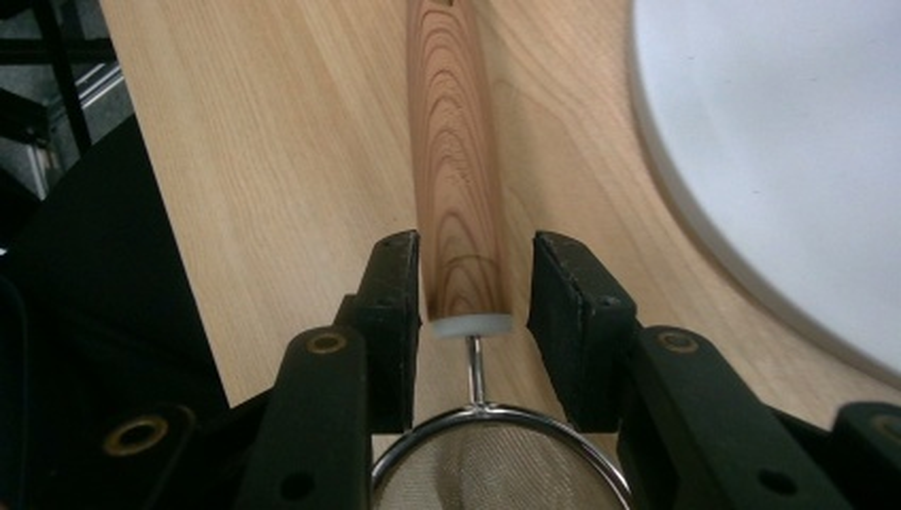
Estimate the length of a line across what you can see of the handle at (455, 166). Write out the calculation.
Physical size: about 2.1 cm
Edge pixels: (415, 170), (496, 163)
Size in the image = sqrt((496 - 415)^2 + (170 - 163)^2) = 81 px
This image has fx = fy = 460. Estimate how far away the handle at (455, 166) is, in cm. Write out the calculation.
Distance = focal length * physical size / size in the image = 460 * 2.1 / 81 = 11.9 cm
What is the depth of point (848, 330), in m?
0.099
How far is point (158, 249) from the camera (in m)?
0.268
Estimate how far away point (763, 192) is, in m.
0.108
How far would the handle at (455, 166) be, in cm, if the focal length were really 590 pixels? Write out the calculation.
Distance = focal length * physical size / size in the image = 590 * 2.1 / 81 = 15.3 cm
